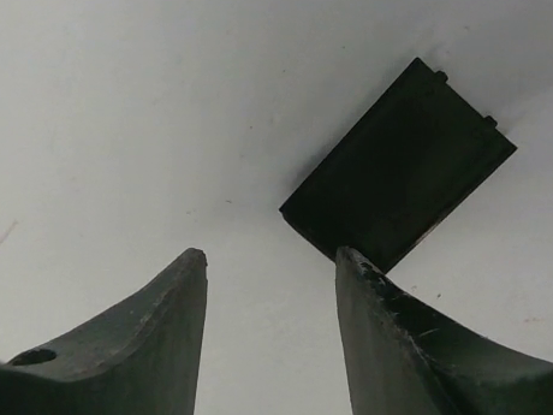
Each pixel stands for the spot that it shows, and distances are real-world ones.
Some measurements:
The distance separating the spot at [189, 125] and the spot at [304, 30] is roughly 46 millimeters.
The range from the camera to the spot at [304, 30] is 149 millimeters.
The distance from the camera to the spot at [5, 229] is 181 millimeters.
Judging by eye, the spot at [434, 11] is 145 millimeters from the camera.
The depth of the spot at [381, 17] is 146 millimeters.
In camera coordinates, the spot at [75, 107] has a depth of 163 millimeters.
In this image, the depth of the spot at [497, 87] is roughly 150 millimeters.
